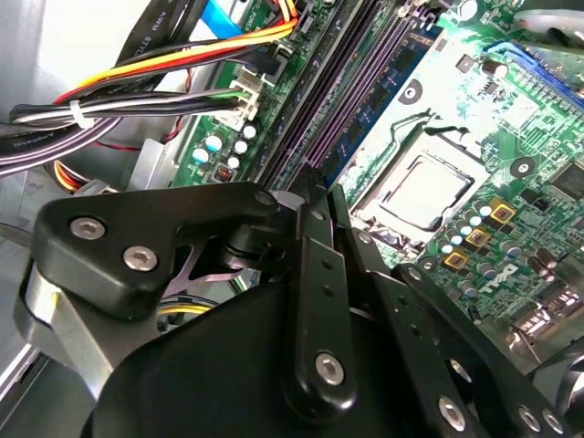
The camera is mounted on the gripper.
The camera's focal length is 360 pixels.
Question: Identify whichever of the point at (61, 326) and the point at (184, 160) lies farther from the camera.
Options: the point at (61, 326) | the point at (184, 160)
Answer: the point at (184, 160)

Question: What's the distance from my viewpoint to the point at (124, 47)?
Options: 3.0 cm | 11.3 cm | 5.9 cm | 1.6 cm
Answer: 11.3 cm

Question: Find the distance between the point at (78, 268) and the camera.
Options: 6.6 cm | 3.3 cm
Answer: 6.6 cm

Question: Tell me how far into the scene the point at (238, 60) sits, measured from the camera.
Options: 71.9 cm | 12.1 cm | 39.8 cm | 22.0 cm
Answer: 12.1 cm

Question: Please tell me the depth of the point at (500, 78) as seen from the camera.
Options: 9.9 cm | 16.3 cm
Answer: 16.3 cm

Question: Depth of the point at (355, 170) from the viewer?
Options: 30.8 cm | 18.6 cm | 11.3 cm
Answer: 18.6 cm

